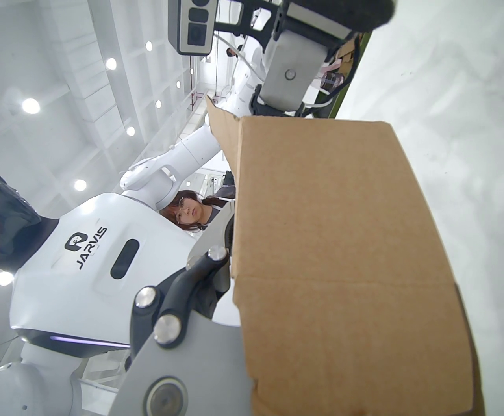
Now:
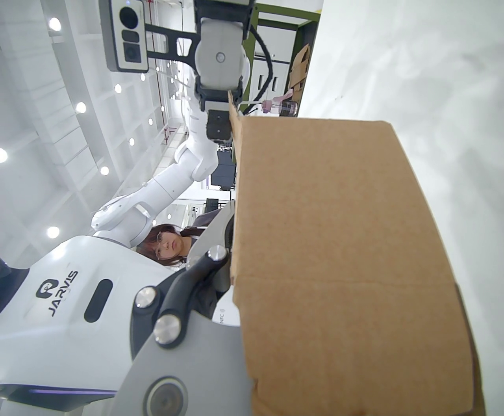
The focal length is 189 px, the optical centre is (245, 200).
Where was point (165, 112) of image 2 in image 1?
[194, 75]
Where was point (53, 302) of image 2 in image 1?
[81, 256]
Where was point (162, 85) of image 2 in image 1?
hidden
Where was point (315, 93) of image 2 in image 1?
[371, 67]
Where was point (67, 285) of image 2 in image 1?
[95, 240]
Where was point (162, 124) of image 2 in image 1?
[190, 88]
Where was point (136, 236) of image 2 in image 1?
[162, 199]
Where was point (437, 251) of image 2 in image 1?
on the gripper
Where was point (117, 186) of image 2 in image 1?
[141, 148]
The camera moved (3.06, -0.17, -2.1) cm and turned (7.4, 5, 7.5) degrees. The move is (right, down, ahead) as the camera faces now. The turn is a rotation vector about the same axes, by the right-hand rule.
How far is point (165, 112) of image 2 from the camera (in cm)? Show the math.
In image 1: (194, 75)
Lens distortion: small
Without the rotation = (194, 75) rotated by (-7.4, -5, -7.5) degrees = (166, 113)
Parallax in x = 166 - 165 = 1 px, too small to triangulate
Estimated depth: about 673.4 cm
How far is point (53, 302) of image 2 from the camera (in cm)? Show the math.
In image 1: (81, 256)
Lens distortion: too large to triangulate
Estimated depth: about 26.1 cm
